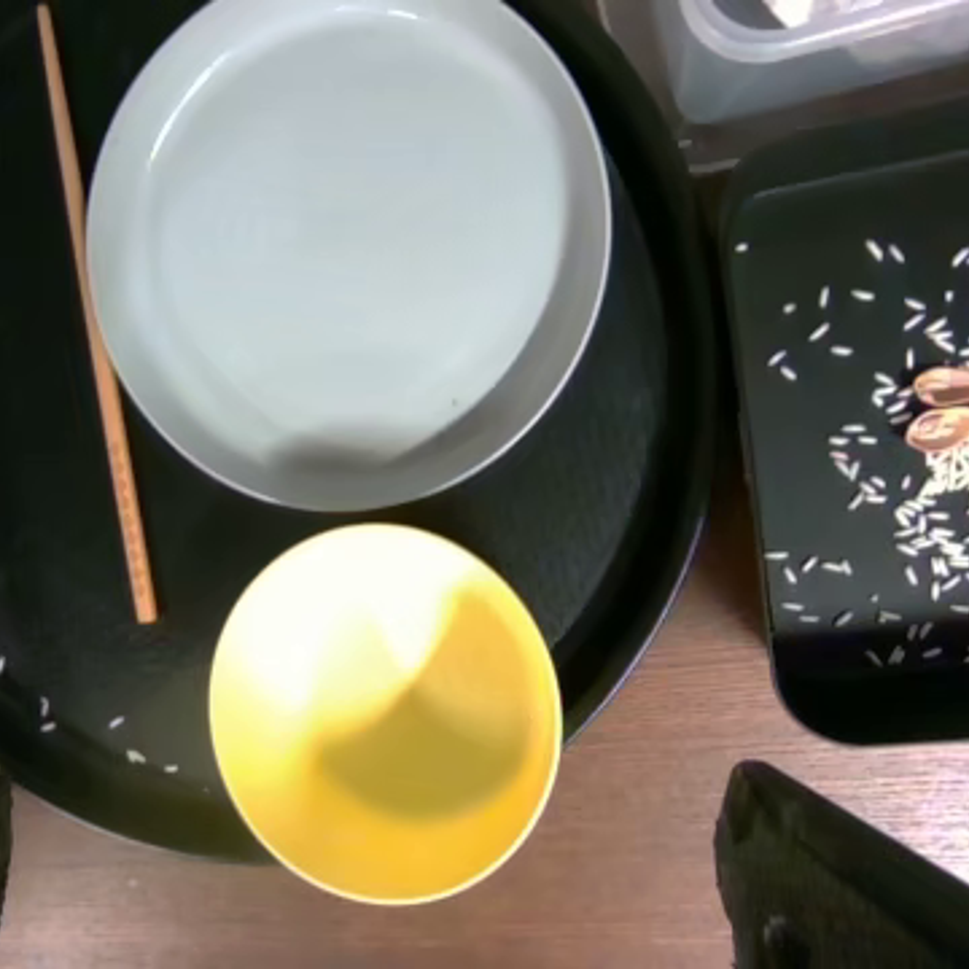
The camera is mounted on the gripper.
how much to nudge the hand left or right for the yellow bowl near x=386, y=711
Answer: Right: 1 centimetre
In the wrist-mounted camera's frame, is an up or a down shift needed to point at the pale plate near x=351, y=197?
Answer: Up
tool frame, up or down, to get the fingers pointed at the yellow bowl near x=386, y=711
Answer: Down
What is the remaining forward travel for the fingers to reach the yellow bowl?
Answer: 19 centimetres
